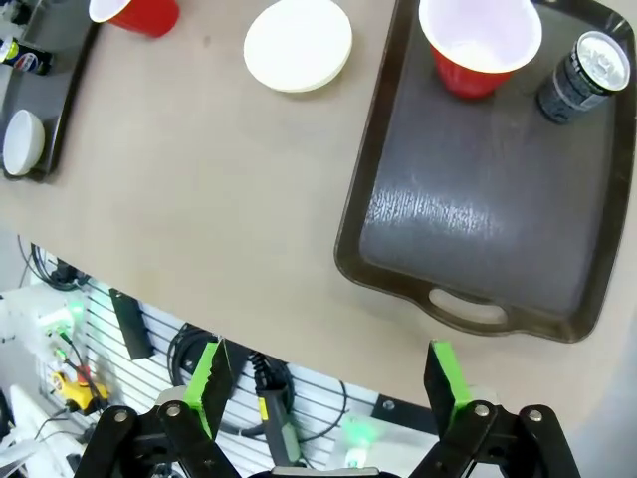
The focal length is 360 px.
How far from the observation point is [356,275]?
1.167ft

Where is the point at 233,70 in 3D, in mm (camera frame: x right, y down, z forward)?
(-104, -214, 395)

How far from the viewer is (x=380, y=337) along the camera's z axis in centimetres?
37.6

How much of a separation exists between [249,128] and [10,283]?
896 millimetres

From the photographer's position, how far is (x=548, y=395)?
13.07 inches

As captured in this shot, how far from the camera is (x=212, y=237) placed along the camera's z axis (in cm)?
41.6

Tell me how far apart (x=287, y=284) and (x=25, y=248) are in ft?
2.53

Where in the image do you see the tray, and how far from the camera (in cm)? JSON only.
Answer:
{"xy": [478, 229], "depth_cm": 34.3}

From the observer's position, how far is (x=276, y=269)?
15.70 inches

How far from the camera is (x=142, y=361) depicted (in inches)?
25.17

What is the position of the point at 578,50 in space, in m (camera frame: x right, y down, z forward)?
(0.202, -0.153, 0.198)

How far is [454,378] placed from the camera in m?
0.11

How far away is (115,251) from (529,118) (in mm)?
546

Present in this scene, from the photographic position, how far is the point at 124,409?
0.09m

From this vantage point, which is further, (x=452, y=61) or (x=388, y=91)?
(x=388, y=91)

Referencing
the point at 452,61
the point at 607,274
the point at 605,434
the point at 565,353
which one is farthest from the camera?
the point at 605,434

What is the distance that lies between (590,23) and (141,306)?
0.84m
